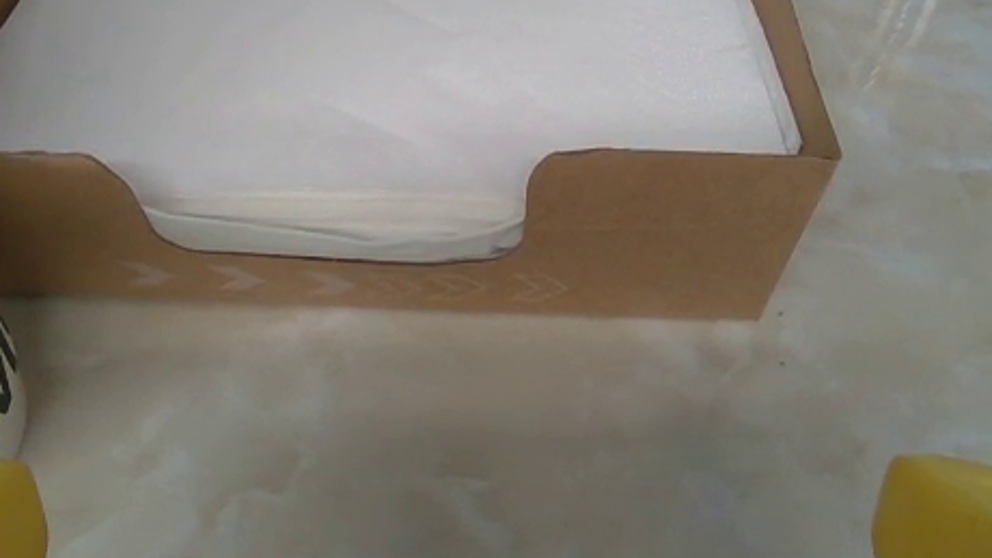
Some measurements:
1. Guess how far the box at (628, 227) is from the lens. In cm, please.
About 18.2 cm.
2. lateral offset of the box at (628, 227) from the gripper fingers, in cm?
Just about 3.6 cm right.
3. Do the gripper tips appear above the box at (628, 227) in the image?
No.
